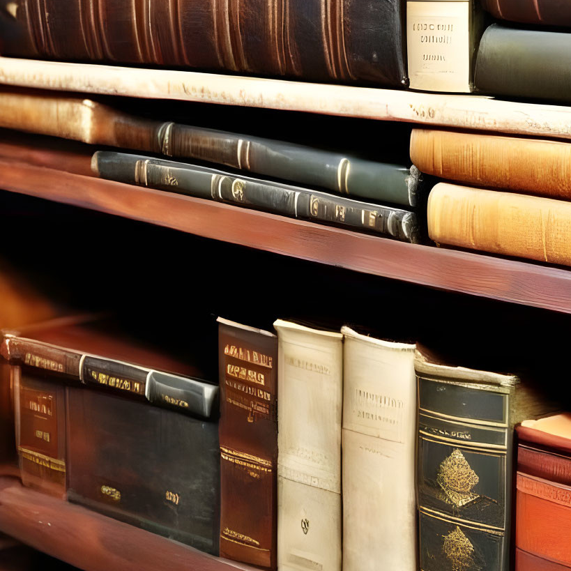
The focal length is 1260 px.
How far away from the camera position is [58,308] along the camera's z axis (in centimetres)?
166

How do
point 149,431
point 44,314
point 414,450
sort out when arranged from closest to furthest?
point 414,450 → point 149,431 → point 44,314

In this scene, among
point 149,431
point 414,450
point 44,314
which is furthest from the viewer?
point 44,314

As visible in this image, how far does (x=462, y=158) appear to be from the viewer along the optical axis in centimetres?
102

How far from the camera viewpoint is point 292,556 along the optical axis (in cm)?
126

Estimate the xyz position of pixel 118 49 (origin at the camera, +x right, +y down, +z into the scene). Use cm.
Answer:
(-17, -24, 128)

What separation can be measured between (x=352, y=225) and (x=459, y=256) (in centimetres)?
12

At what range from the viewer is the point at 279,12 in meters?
1.13

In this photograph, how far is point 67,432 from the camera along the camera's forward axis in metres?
1.46

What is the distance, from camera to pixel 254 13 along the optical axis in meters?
1.15

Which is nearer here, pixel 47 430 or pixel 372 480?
pixel 372 480

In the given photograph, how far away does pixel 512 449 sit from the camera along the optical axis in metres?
1.06

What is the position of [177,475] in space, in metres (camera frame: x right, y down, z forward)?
(-0.11, 0.20, 1.36)

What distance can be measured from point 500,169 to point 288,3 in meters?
0.27

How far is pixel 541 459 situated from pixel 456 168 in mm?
249

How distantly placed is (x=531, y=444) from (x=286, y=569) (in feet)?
1.10

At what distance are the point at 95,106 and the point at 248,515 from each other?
1.47 feet

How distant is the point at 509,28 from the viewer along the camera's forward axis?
1.00 meters

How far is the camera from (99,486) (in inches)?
56.7

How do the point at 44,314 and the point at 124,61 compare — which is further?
the point at 44,314

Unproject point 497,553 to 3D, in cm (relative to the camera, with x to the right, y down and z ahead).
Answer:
(18, 23, 108)

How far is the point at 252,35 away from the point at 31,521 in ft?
2.15

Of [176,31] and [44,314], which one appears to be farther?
[44,314]
